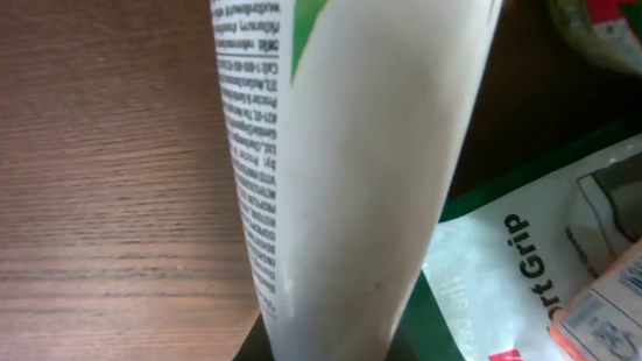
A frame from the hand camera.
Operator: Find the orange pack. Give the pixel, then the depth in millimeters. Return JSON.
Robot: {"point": [641, 277], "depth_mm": 81}
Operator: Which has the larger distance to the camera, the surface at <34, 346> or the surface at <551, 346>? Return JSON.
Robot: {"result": "surface at <34, 346>"}
